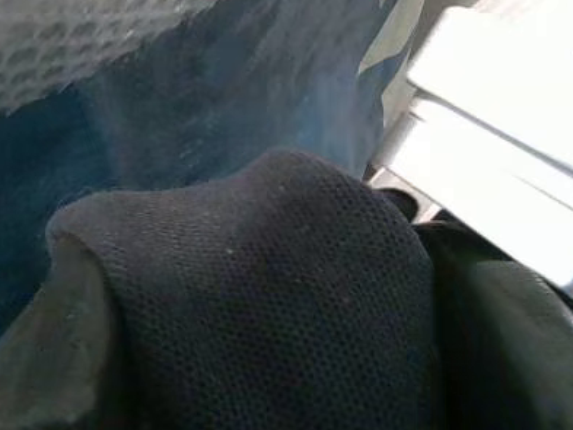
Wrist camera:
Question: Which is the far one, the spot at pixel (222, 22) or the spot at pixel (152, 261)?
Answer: The spot at pixel (222, 22)

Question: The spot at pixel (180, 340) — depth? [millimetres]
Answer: About 72 mm

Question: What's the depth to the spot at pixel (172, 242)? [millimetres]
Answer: About 76 mm

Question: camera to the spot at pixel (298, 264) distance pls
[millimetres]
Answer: About 75 mm

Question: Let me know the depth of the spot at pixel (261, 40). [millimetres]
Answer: About 230 mm

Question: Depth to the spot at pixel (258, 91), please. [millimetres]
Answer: About 254 mm

